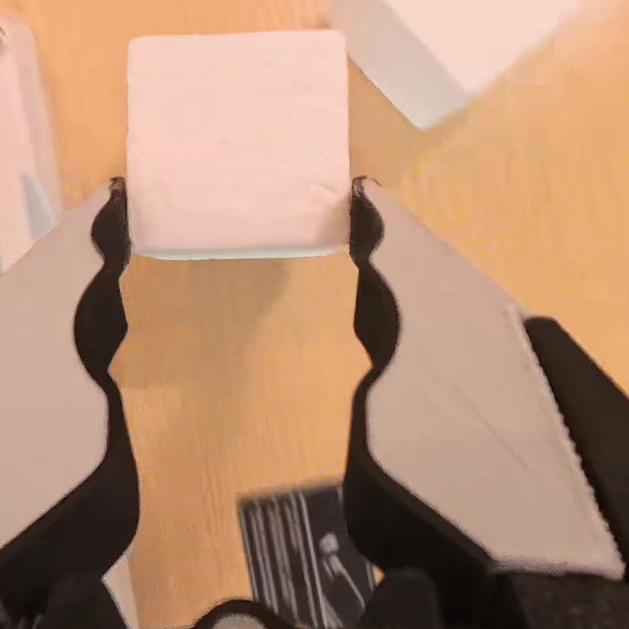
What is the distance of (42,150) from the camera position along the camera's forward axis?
18.0 centimetres

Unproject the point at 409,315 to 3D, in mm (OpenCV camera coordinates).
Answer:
(13, -1, 98)

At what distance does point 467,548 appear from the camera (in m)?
0.069

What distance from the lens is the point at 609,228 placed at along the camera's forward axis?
0.704 feet

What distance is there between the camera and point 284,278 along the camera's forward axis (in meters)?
0.203

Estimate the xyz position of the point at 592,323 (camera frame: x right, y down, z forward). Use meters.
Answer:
(0.088, 0.000, 0.217)

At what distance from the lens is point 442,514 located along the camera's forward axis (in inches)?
2.81

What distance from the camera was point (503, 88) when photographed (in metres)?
0.205

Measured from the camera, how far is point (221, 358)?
0.204 m

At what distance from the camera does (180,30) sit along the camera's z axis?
190 mm

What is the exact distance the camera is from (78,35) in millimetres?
186
